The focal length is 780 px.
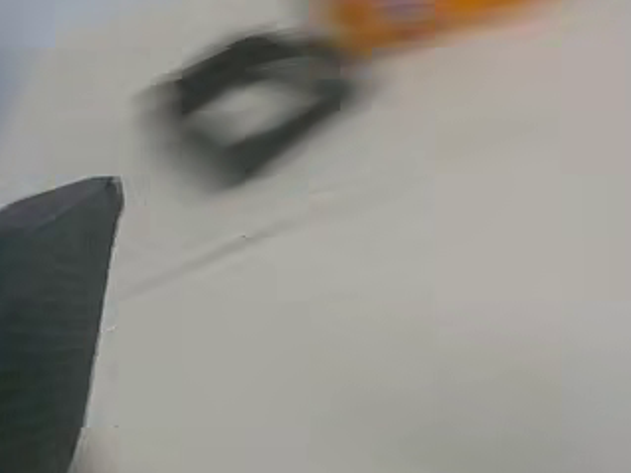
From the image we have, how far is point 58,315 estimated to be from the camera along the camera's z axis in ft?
0.27

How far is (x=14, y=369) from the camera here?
0.07 metres

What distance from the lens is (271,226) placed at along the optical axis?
13.82 inches

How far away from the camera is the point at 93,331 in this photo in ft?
0.31

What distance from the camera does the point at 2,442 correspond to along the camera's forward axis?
0.07 meters

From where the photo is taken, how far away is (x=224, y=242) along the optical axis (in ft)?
1.16
